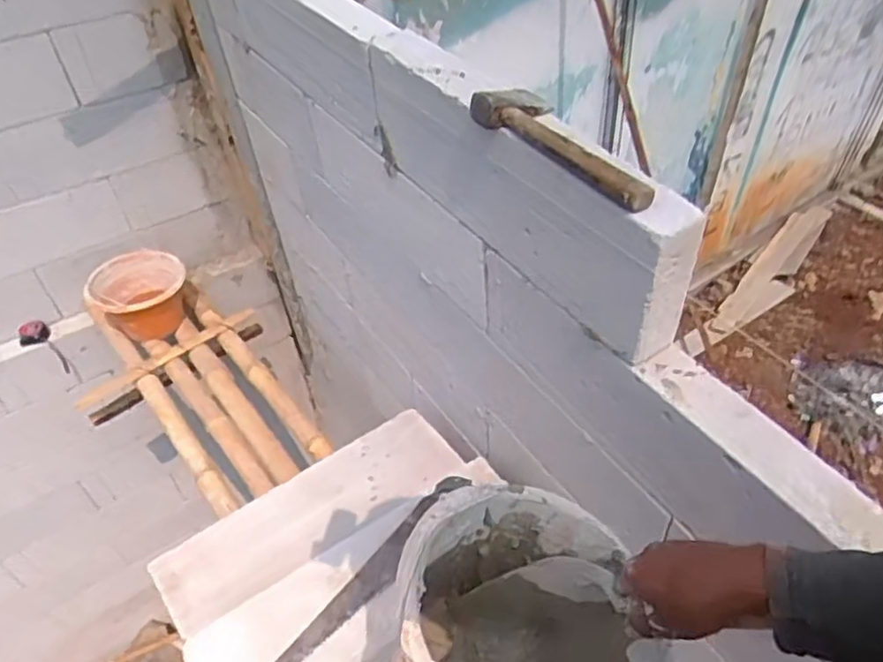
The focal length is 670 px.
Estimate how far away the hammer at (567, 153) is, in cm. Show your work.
Edges: (473, 93), (654, 198)
True size across the view ≈ 23.5 cm
Size in the image = √((654 - 473)² + (198 - 93)²) = 209 px
Distance = focal length × true size / size in the image = 670 × 23.5 / 209 = 75.3 cm
